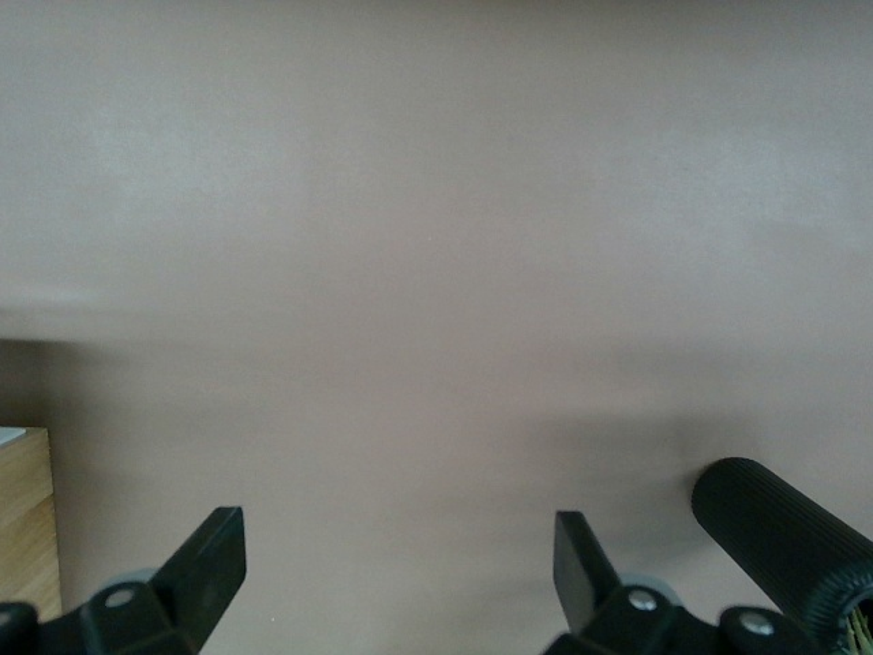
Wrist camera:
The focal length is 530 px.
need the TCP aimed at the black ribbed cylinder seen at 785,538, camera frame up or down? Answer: Down
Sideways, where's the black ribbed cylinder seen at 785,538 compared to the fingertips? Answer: Right by 31.5 centimetres
